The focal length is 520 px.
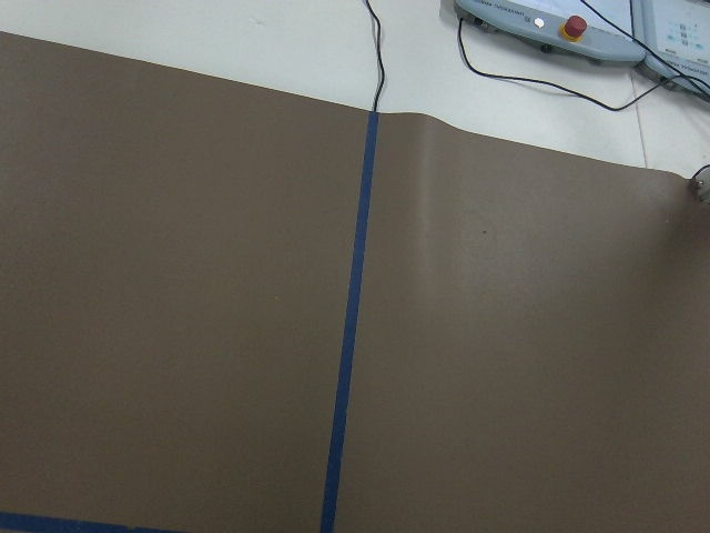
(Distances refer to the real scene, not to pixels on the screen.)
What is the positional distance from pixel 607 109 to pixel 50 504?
803 mm

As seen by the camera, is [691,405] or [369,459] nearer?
[369,459]

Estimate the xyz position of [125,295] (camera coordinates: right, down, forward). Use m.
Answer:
(-0.182, 0.021, 0.408)

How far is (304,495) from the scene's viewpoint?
37.7 cm

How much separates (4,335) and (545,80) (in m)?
0.725

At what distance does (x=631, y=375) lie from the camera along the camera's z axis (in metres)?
0.467

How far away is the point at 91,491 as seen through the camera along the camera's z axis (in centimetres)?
35.3

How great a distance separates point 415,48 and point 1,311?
23.35 inches

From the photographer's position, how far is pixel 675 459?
1.455 ft

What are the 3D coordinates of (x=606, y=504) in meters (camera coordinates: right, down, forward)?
(0.203, 0.191, 0.417)

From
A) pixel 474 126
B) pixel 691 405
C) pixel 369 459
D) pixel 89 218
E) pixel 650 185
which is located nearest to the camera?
pixel 369 459

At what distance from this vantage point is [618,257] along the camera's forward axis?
0.514 meters

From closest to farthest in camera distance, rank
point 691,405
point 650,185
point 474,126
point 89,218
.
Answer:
point 89,218 < point 691,405 < point 650,185 < point 474,126

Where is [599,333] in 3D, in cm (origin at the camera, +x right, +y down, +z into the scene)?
(22.6, 5.9, 47.7)

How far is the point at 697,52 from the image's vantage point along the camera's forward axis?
79.5 centimetres

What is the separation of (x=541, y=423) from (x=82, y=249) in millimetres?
404

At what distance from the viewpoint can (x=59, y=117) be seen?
18.00 inches

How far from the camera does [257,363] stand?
1.338 ft

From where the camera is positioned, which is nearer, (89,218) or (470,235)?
(89,218)

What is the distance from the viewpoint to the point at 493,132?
69.2 centimetres

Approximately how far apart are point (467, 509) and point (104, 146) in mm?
428

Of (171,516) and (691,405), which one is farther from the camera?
(691,405)

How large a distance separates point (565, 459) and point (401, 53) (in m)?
0.549
